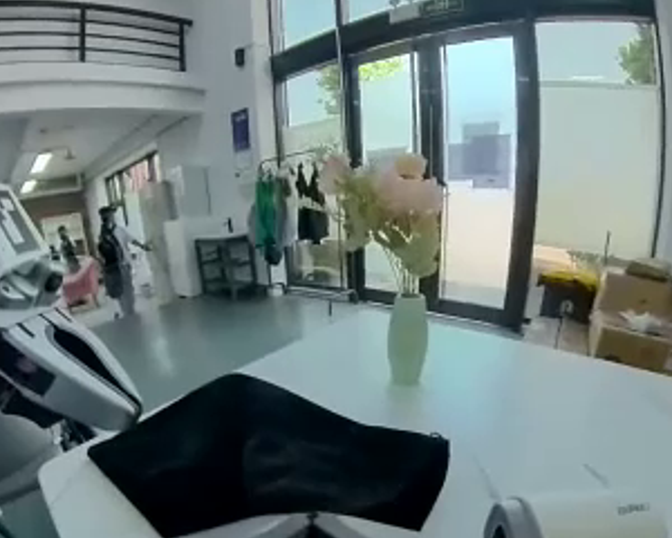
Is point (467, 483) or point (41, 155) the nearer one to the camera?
point (467, 483)

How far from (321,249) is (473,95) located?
2150 mm

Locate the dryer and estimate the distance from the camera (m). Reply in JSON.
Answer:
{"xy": [581, 536], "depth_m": 0.139}

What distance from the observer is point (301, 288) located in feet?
13.38

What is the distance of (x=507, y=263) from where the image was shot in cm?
270.6

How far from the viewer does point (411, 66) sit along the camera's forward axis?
9.577 feet

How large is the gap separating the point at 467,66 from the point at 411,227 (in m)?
2.95

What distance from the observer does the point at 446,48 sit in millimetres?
2719

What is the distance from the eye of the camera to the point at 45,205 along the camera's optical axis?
15.216ft

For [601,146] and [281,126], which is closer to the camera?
[601,146]

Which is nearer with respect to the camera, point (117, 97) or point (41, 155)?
point (117, 97)

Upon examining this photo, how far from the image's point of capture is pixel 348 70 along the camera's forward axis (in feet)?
10.59

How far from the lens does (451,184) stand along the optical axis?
114.69 inches

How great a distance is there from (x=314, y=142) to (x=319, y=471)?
12.178ft

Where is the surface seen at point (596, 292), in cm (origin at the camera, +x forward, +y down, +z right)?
(193.5, 7.9, 169.9)

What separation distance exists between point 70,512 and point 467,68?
11.102ft

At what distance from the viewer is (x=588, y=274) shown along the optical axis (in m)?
2.11

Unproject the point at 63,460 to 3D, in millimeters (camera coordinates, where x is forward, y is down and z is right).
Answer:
(283, 209, -322)
